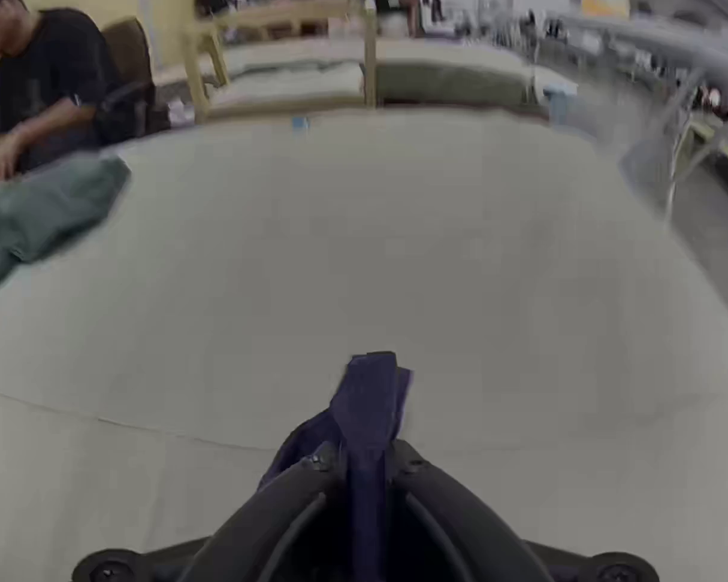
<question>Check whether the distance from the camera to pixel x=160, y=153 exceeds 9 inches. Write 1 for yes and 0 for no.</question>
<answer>1</answer>
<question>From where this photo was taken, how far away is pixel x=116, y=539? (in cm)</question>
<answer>12.1 centimeters</answer>
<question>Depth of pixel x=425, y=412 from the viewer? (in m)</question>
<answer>0.179 meters</answer>
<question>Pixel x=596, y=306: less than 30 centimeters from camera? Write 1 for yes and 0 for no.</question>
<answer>1</answer>
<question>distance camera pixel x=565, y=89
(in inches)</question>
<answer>62.3 inches</answer>
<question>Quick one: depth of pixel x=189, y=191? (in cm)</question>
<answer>37.5 centimeters</answer>
